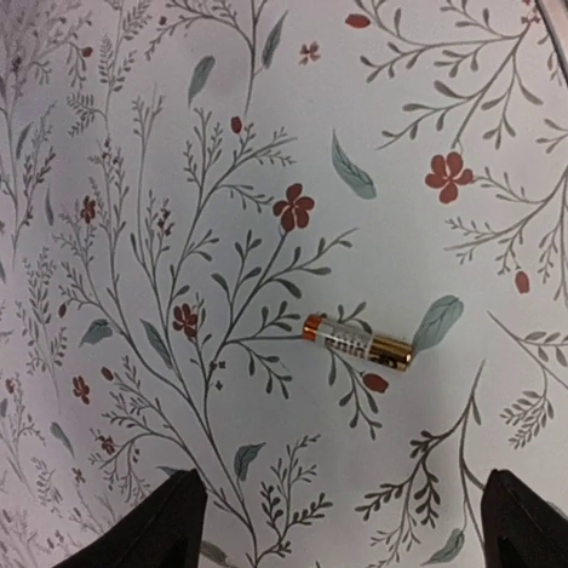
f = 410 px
The coppery-gold battery at (x=382, y=350) lies roughly seven centimetres from the fingertips.
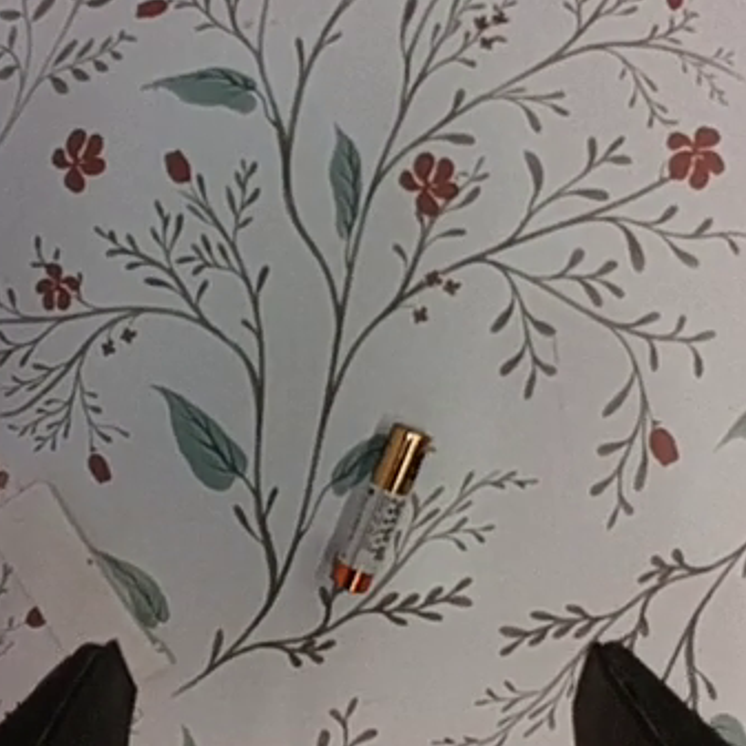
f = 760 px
The coppery-gold battery at (x=364, y=543) lies roughly eight centimetres from the fingertips.
